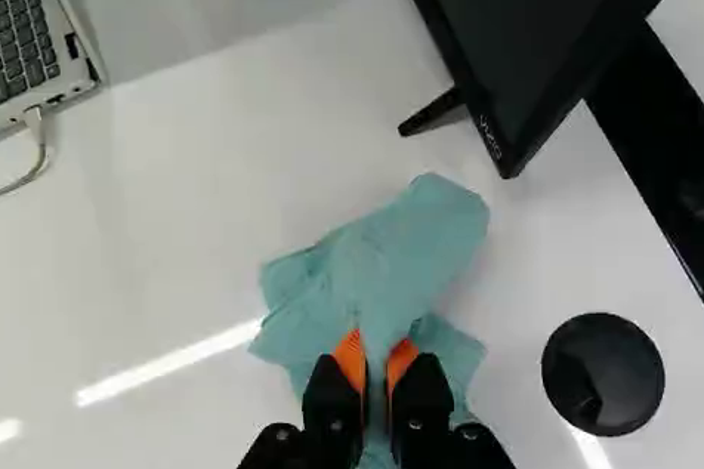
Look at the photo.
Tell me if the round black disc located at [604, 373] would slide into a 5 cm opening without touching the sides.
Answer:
No.
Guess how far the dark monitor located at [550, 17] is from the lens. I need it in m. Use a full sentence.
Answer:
From the viewpoint of this photo, the dark monitor located at [550, 17] is 0.152 m away.
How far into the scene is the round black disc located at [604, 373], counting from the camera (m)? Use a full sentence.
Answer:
The camera sees the round black disc located at [604, 373] at a depth of 0.262 m.
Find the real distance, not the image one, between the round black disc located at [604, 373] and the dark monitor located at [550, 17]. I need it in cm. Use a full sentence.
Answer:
As the crow flies, the round black disc located at [604, 373] to the dark monitor located at [550, 17] is 23.3 cm.
